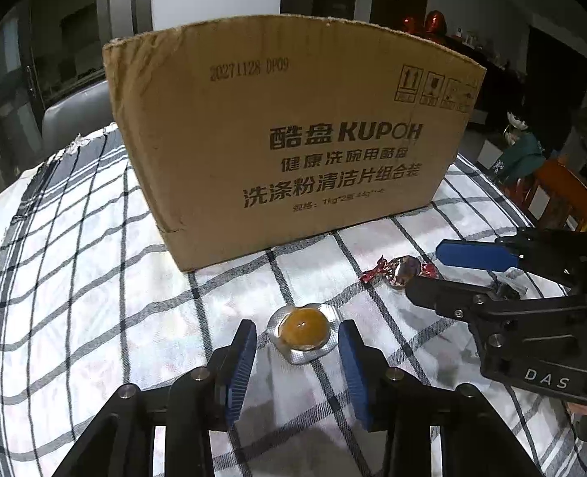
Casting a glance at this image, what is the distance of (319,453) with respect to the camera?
0.096 metres

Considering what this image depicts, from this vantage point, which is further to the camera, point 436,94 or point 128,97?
point 436,94

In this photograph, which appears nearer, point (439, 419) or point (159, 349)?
point (439, 419)

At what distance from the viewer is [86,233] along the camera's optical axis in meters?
0.194

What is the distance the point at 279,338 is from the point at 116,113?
14.2 cm

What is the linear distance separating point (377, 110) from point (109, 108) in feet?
1.921

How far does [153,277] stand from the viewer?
165 mm

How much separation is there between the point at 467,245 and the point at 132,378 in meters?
0.227

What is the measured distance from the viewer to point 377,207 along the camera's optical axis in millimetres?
196

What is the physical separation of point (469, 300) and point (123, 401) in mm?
148

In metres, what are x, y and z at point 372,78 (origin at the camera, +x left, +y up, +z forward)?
(-0.039, 0.082, 0.106)

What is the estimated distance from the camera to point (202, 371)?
7.7 cm

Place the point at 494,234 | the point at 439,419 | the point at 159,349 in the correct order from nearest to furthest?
the point at 439,419, the point at 159,349, the point at 494,234

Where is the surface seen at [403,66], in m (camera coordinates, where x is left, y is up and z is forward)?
(-0.057, 0.093, 0.103)

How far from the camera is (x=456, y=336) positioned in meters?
0.141

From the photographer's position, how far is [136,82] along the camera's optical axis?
69 millimetres

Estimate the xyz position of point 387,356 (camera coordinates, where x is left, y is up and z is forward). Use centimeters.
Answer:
(-5.7, -7.1, 13.4)

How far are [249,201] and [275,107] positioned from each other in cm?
5.7

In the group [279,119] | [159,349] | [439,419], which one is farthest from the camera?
[159,349]

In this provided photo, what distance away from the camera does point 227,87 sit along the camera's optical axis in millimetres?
89

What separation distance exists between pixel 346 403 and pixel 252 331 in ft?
0.218

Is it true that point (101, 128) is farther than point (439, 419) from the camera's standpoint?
Yes

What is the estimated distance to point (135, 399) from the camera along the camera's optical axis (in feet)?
0.190
